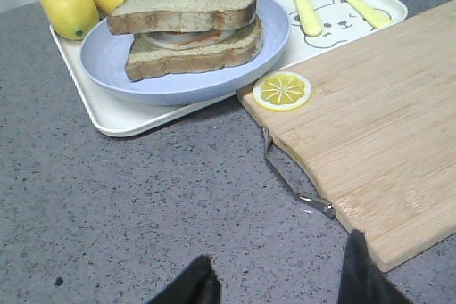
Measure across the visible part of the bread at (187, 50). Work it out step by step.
True size ≈ 13.9 cm
Endpoints: (128, 59), (261, 39)
Apparent size = √((261 − 128)² + (59 − 39)²) = 134 px
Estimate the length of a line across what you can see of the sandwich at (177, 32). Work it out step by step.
True size ≈ 13.9 cm
Endpoints: (133, 38), (261, 21)
Apparent size = √((261 − 133)² + (38 − 21)²) = 129 px
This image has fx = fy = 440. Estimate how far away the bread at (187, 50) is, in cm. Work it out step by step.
Distance from the camera = focal length × true size ÷ apparent size = 440 × 13.9 ÷ 134 = 45.6 cm
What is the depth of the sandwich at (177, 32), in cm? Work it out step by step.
Distance from the camera = focal length × true size ÷ apparent size = 440 × 13.9 ÷ 129 = 47.4 cm
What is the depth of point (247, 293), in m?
0.315
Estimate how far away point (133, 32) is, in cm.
43.2
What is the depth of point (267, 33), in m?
0.501
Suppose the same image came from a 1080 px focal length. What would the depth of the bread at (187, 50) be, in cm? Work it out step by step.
Distance from the camera = focal length × true size ÷ apparent size = 1080 × 13.9 ÷ 134 = 112.0 cm
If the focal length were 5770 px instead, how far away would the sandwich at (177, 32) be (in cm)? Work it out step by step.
Distance from the camera = focal length × true size ÷ apparent size = 5770 × 13.9 ÷ 129 = 621.7 cm
